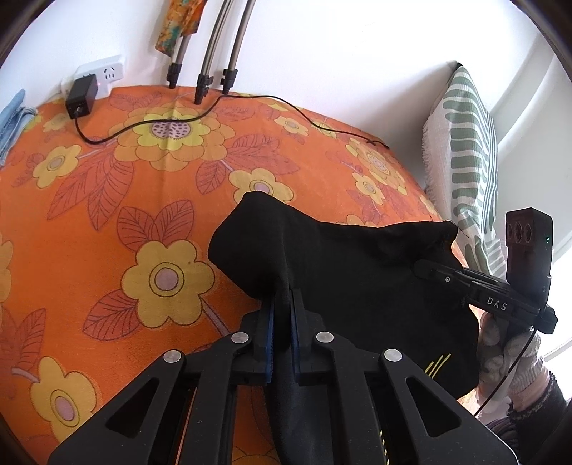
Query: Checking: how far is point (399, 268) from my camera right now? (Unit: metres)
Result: It's about 0.181 m away.
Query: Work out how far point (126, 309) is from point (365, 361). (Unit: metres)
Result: Approximately 0.142 m.
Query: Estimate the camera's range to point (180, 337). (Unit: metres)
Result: 0.121 m, roughly.
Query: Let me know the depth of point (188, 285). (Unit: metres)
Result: Close to 0.143 m.
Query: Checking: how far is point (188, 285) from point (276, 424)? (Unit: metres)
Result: They're about 0.108 m apart.
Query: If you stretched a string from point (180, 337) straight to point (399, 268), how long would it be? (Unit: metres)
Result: They're about 0.188 m apart.
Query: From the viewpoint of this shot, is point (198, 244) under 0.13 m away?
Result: no
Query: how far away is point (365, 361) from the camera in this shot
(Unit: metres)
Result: It's roughly 0.066 m from the lens.
